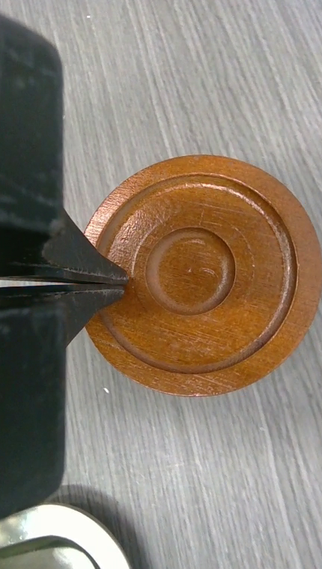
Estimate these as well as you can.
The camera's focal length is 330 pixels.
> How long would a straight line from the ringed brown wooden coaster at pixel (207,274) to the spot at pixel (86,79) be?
About 0.142 m apart.
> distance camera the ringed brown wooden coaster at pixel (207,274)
Close to 0.143 m.
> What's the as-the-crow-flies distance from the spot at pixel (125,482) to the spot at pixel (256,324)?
My estimate is 0.092 m.
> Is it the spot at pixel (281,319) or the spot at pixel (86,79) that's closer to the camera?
Looks like the spot at pixel (281,319).
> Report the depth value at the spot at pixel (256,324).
0.134 m, roughly.
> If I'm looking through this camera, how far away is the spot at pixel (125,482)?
Roughly 0.144 m from the viewpoint.
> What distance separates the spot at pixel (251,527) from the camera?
About 0.132 m from the camera.
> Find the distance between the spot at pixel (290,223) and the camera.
0.135 m.
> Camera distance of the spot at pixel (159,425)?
0.146 m from the camera.
